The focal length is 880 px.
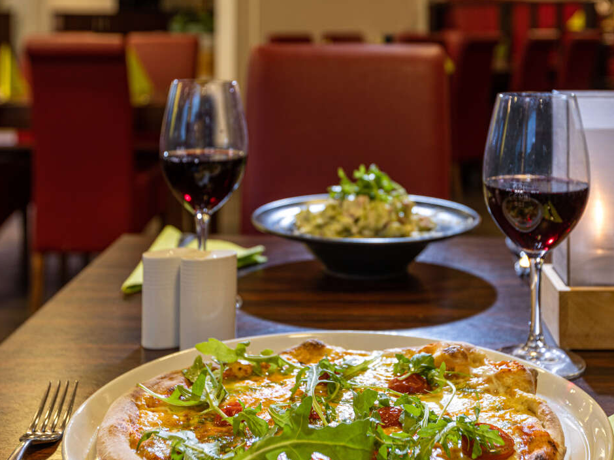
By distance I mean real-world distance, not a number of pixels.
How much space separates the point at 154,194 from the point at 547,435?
3407 mm

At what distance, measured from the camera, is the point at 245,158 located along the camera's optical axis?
114cm

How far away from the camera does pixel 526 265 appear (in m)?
1.09

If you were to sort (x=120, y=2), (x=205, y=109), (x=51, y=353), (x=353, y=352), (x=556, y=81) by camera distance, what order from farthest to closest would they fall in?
(x=120, y=2) → (x=556, y=81) → (x=205, y=109) → (x=51, y=353) → (x=353, y=352)

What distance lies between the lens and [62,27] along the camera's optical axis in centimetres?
953

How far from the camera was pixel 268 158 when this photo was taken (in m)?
1.95

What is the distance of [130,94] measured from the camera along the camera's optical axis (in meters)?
3.38

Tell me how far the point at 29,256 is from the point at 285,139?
9.18 ft

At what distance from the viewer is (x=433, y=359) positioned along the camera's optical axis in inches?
26.1

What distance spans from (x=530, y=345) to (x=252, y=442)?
38 cm

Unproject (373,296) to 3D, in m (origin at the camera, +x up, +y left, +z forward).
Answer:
(-0.08, -0.08, 1.09)

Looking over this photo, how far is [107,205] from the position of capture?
3.48 m

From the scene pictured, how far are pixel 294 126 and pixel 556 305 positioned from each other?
1.15 m

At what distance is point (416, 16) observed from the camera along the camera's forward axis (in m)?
7.84

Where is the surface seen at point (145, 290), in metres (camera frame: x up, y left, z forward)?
(-0.06, 0.16, 0.88)

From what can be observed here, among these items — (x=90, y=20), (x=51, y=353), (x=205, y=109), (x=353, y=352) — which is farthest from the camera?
(x=90, y=20)

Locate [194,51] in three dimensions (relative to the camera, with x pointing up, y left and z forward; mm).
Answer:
(1080, 677, 5401)

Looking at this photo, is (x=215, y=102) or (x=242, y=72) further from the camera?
(x=242, y=72)

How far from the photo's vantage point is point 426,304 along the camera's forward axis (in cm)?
105

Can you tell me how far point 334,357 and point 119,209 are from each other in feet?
9.49

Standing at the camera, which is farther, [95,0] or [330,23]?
[95,0]

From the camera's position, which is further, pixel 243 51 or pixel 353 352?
pixel 243 51

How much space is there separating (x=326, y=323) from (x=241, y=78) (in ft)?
19.2
